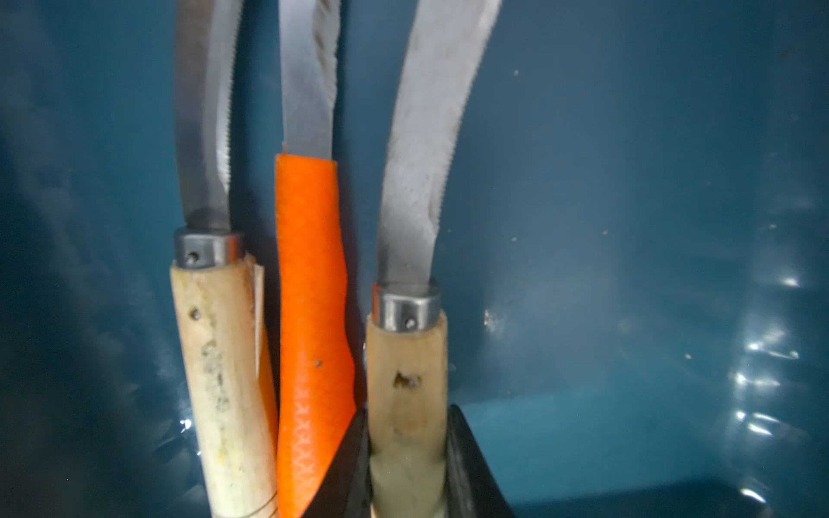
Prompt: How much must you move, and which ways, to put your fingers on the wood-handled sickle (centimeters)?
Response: Approximately 0.1 cm left, 4.1 cm up and 1.3 cm back.

